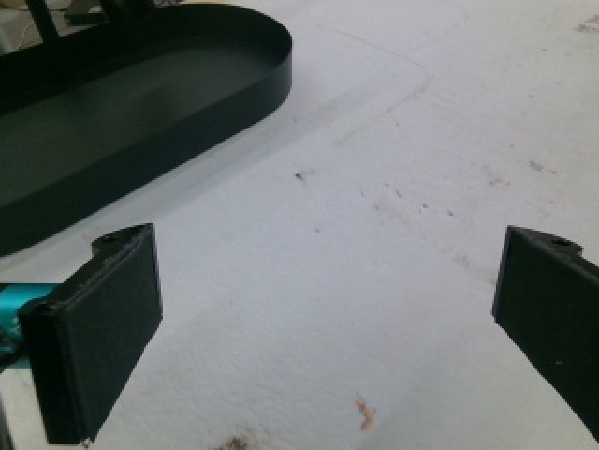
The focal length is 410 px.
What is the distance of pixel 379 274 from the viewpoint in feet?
0.65

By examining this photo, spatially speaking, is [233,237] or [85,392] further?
[233,237]

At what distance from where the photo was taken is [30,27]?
184.5cm

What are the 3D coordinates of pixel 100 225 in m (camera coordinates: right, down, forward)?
(-0.109, 0.001, 0.218)

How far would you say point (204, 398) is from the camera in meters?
0.16

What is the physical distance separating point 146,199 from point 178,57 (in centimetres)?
16.9

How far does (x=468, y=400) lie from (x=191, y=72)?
0.967ft

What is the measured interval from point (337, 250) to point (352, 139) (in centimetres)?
9.3

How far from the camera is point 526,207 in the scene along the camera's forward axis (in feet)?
0.76

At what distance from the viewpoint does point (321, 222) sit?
0.22 m

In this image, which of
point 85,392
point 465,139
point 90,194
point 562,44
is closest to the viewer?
point 85,392

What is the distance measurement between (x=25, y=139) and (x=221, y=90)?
0.14m

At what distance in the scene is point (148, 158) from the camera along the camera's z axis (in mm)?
230

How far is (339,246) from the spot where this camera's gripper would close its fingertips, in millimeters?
97

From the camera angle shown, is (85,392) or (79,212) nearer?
(85,392)

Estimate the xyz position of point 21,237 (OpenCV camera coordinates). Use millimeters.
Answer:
(-142, 6, 202)

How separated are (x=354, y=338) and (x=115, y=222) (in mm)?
142

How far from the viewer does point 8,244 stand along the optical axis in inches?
7.90

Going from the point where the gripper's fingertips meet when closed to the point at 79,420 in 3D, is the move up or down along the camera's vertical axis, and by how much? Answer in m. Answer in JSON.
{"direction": "down", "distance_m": 0.023}

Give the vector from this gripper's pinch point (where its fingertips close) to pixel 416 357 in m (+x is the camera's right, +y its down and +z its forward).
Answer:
(0.043, 0.048, 0.059)

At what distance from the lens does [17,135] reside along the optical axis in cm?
26.7

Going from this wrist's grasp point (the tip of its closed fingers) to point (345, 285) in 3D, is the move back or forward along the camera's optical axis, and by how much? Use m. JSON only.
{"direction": "forward", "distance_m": 0.081}

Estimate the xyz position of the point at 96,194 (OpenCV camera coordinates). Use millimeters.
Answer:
(-111, -17, 217)

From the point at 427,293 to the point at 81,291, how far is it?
0.527 feet

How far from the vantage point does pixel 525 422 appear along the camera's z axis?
6.14 inches

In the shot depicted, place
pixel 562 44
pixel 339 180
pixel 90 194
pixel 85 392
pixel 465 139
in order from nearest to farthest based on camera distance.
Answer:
pixel 85 392 → pixel 90 194 → pixel 339 180 → pixel 465 139 → pixel 562 44

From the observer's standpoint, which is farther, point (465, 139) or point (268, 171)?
point (465, 139)
